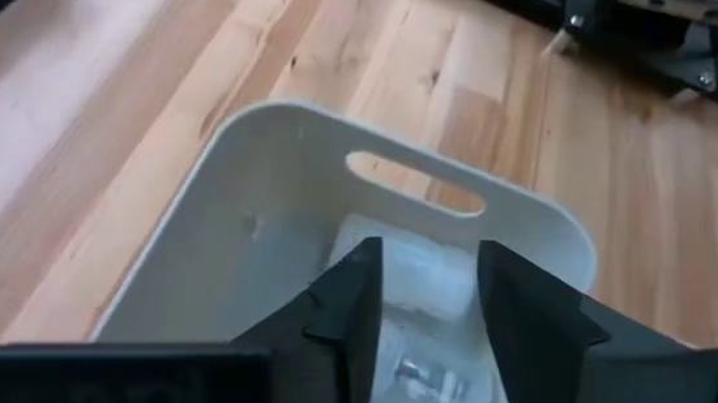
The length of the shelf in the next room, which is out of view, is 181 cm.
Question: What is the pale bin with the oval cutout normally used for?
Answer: holding and carrying things

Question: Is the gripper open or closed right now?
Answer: The gripper is open, with a gap between its two black fingers.

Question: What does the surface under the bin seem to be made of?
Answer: wood

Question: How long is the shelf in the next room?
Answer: 181 cm

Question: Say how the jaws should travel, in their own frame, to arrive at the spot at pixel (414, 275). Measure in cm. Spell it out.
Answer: zero centimetres to the left; four centimetres down; seven centimetres forward

